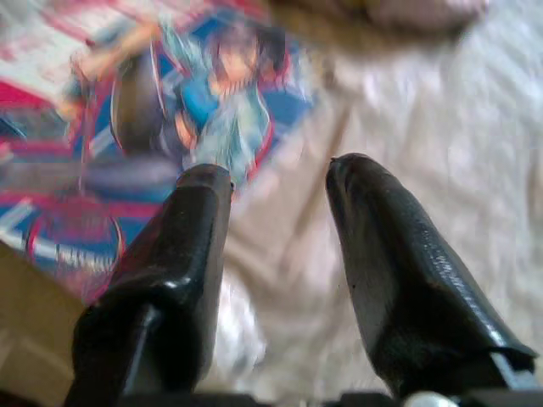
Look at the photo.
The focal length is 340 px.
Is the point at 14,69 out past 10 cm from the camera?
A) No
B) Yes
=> B
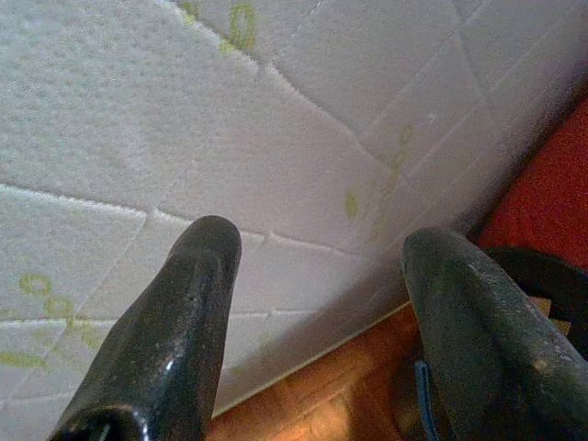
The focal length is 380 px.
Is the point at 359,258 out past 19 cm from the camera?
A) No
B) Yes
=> B
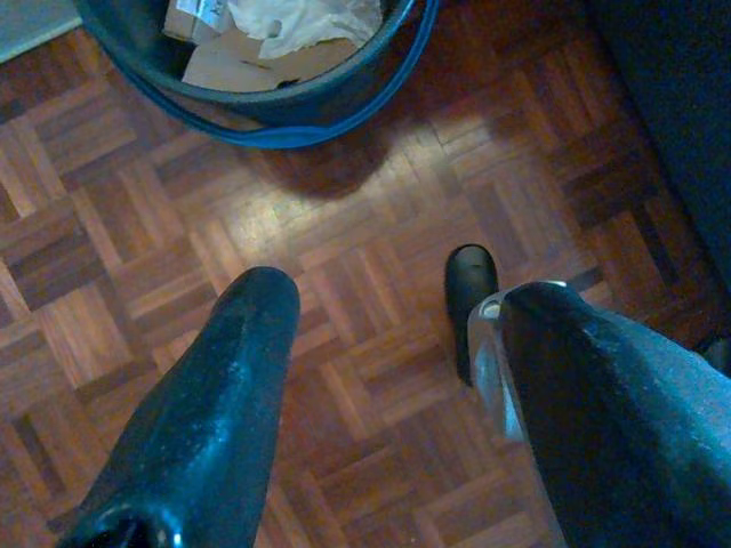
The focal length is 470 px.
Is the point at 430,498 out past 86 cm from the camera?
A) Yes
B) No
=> B
